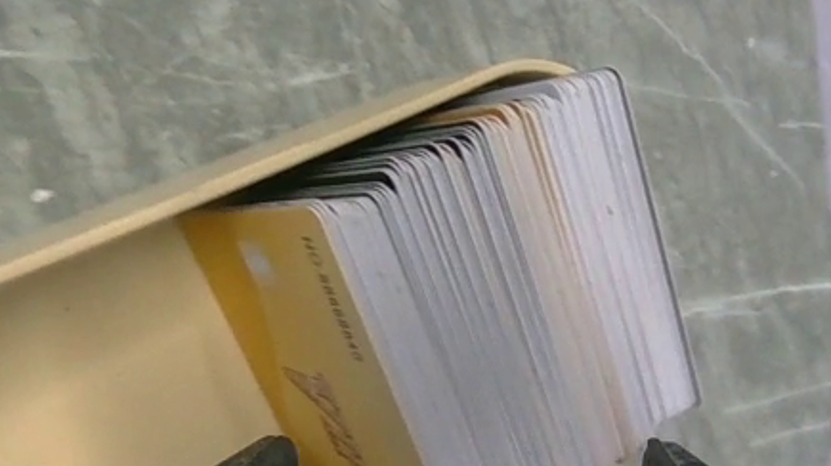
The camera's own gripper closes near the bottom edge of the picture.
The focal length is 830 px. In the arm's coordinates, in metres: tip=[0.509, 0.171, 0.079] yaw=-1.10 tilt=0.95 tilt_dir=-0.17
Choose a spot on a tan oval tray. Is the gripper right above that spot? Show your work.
Tan oval tray: at (8, 402)
Going straight down, the gripper lands at: (432, 447)
Gap right in the image ≈ -0.061 m
Gap up in the image ≈ 0.008 m
Image right, in the arm's axes = (cos(yaw), sin(yaw)) = (cos(-1.10), sin(-1.10)) = (0.454, -0.891)
Image up, in the arm's axes = (-sin(yaw), cos(yaw)) = (0.891, 0.454)
Move = gap right * image right + gap up * image up = -0.061 * (0.454, -0.891) + 0.008 * (0.891, 0.454) = (-0.021, 0.058) m
Target = tip + move = (0.509, 0.171) + (-0.021, 0.058) = (0.488, 0.229) m
Distance to move = sqrt((-0.021)^2 + 0.058^2) = 0.062 m
Lined up (within 0.02 m)? 0.062 >= 0.02, so no
